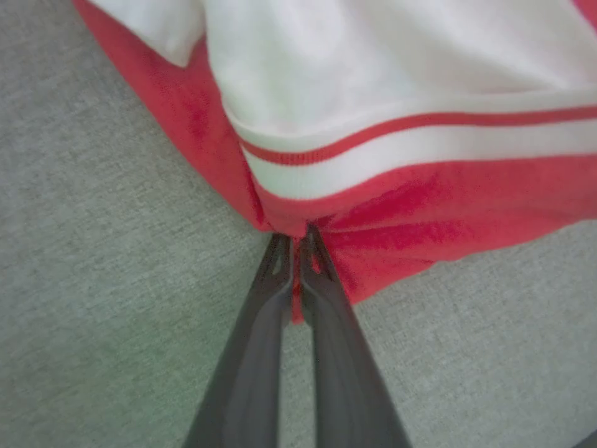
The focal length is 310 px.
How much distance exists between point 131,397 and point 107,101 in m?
0.090

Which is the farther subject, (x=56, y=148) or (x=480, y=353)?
(x=480, y=353)

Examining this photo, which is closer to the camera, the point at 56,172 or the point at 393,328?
the point at 56,172

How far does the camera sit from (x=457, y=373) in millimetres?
113

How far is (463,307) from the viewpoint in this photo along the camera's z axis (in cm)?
11.1

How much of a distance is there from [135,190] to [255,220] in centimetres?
3.5

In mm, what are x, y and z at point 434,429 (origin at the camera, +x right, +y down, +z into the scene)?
(51, 77, 116)

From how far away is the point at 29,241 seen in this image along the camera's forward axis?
8.2 cm

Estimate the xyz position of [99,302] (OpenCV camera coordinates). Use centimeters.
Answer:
(-5.9, 2.3, 8.7)

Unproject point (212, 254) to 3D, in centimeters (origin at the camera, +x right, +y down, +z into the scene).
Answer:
(-2.6, 0.9, 9.0)

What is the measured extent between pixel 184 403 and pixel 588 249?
0.500 ft

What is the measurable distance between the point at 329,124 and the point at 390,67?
2.6cm

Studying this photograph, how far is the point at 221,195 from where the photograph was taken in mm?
88

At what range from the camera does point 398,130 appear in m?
0.093

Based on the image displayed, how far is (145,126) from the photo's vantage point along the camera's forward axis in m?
0.082

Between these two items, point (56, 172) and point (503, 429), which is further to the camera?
point (503, 429)

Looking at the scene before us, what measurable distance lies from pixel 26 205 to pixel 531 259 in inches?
6.50

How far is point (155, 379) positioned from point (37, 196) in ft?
0.213

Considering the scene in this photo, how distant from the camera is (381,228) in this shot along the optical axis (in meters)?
0.101

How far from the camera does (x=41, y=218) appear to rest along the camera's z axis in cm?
8.1

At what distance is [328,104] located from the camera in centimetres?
8.4
